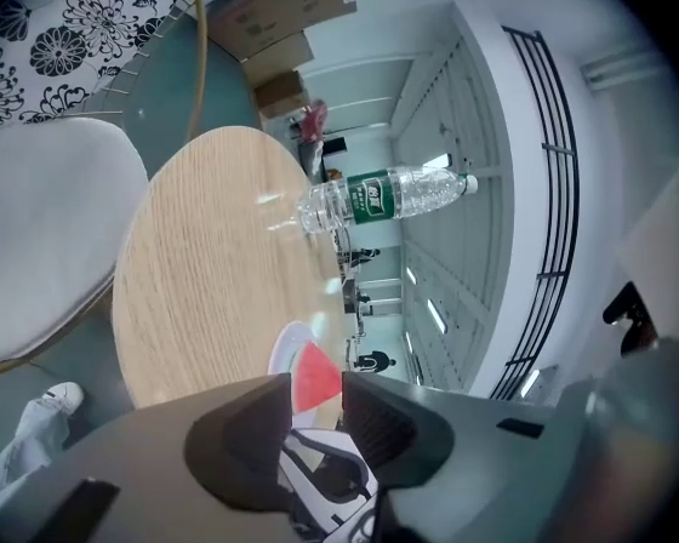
Work out how far the surface at x=445, y=359 is from the camera's viewpoint. In m, please.

3.40

Please determine how far apart the surface at x=455, y=299 and the surface at x=445, y=359 are. In m, please.

1.32

How far back from the lens is the surface at x=369, y=203 (m)?

0.28

Check if the surface at x=377, y=143 is closer to camera than the surface at x=200, y=196. Write 1 for yes and 0 for no.

0

How far off is the surface at x=455, y=299 from whoever took this picture (m)?

3.19

